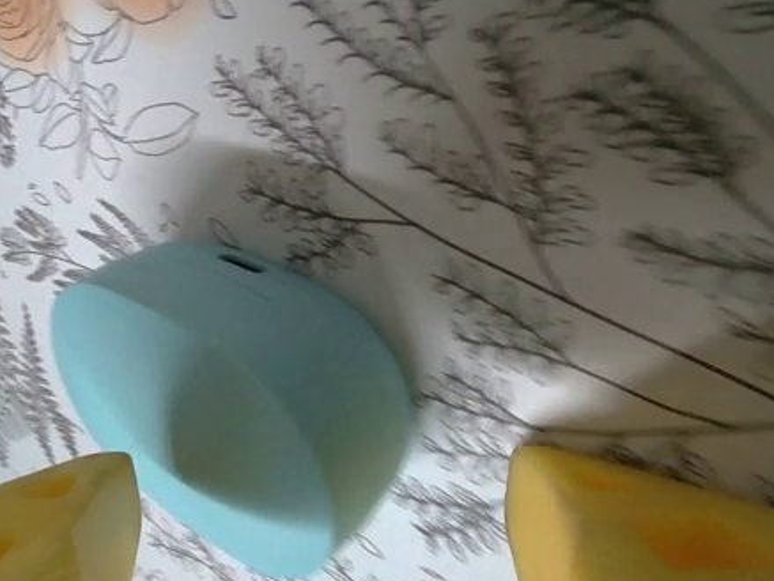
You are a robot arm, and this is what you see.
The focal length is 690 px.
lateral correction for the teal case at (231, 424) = Left
